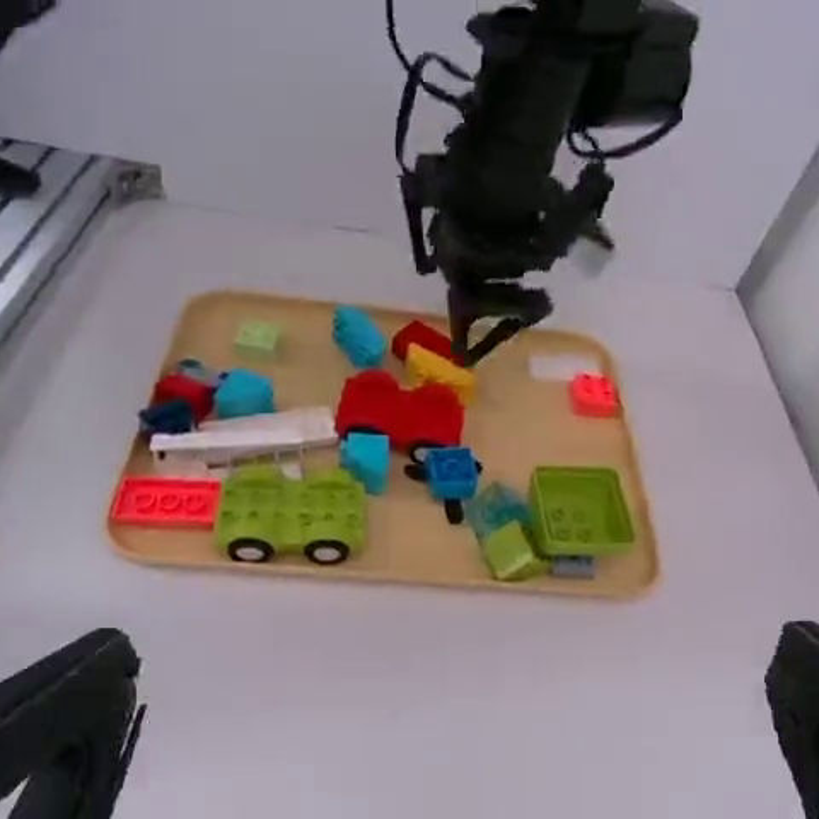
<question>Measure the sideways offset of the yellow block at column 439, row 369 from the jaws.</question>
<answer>In the left-right direction, the yellow block at column 439, row 369 is displaced from the claw by 0.5 inches to the left.</answer>
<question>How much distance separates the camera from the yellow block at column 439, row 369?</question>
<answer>In camera coordinates, the yellow block at column 439, row 369 has a depth of 21.2 inches.</answer>
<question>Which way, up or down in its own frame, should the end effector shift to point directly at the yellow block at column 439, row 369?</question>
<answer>In gripper coordinates, pointing straight at the yellow block at column 439, row 369 requires the gripper to move down.</answer>
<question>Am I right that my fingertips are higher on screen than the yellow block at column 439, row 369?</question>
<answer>No.</answer>
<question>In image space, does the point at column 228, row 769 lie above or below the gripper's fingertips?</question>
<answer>The point at column 228, row 769 appears below the gripper's fingertips in the frame.</answer>
